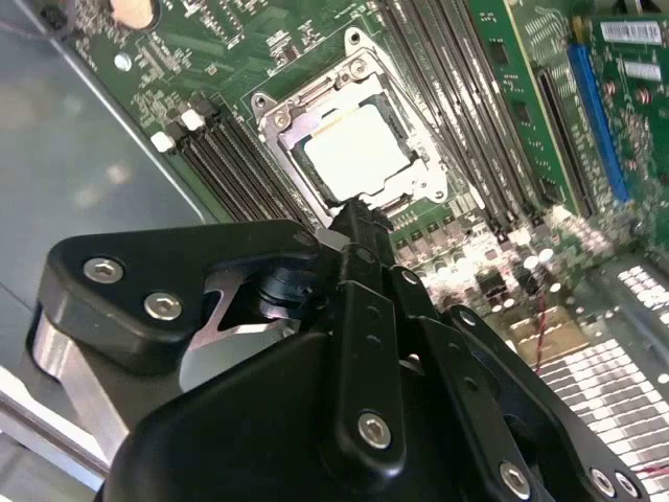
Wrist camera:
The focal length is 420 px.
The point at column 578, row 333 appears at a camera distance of 25 centimetres.
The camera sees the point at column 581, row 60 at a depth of 19 centimetres.
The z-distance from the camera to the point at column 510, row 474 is 6 centimetres.
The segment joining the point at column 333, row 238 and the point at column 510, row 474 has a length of 8 centimetres.
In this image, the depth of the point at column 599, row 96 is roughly 19 centimetres.
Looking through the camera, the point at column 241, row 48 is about 20 centimetres away.
